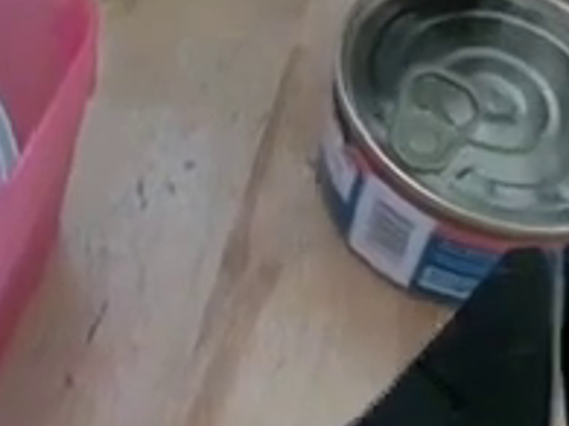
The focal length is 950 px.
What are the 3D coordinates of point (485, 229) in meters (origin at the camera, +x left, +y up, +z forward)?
(-0.043, -0.004, 0.199)

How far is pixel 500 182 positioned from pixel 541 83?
3.0cm

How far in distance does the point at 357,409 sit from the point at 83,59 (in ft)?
0.320

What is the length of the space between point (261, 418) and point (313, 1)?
13.3 centimetres

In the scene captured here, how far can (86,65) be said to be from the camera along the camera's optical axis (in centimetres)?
18.7

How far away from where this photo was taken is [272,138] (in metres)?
0.259

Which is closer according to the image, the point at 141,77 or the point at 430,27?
the point at 430,27

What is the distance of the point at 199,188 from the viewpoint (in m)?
0.247

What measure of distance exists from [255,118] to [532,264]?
171 mm

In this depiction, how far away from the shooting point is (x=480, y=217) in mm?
198

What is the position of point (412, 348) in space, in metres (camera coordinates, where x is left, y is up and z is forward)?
(-0.031, -0.032, 0.230)

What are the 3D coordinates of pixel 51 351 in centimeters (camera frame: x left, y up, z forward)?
(4.8, -2.9, 21.8)

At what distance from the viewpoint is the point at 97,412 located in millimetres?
212

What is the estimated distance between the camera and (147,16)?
0.278 metres

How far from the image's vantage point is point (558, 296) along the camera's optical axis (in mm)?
91

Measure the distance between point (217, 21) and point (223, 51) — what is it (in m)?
0.012

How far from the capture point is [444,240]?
0.685 ft

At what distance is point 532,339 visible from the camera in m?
0.078

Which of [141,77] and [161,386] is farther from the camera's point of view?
[141,77]

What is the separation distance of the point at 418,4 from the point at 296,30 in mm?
65
